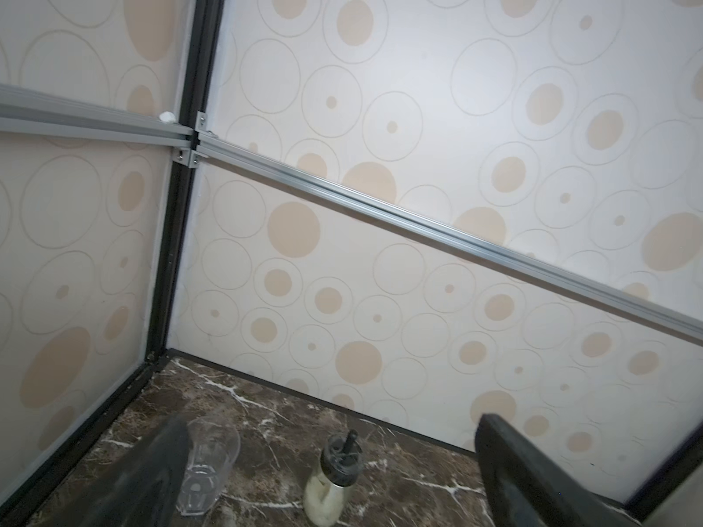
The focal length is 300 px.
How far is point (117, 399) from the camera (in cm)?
53.2
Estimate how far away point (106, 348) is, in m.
0.505
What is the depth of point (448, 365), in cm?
65.9
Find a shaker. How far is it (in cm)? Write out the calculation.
Pixel: (331, 484)
Edges: (316, 468), (353, 486)
Apparent span = sqrt((353 - 316)^2 + (486 - 468)^2) = 41 px
True span ≈ 5.6 cm
Depth = focal length * true span / apparent span = 300 * 5.6 / 41 = 41.0 cm
